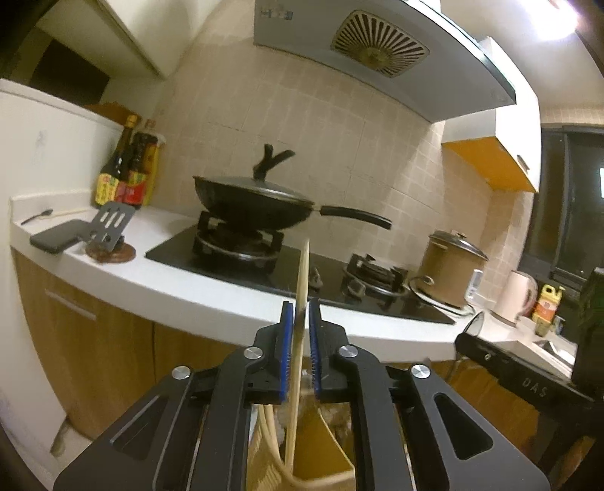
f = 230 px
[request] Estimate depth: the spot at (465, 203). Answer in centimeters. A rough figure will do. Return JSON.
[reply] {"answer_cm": 101}
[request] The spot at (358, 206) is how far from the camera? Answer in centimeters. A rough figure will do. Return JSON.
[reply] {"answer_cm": 90}
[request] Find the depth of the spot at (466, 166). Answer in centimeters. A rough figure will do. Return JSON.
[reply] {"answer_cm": 96}
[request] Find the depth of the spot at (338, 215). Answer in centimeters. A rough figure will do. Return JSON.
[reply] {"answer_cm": 54}
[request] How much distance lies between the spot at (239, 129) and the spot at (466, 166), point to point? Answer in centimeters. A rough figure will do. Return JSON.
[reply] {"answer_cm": 113}
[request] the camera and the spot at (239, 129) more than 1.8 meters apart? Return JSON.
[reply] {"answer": false}
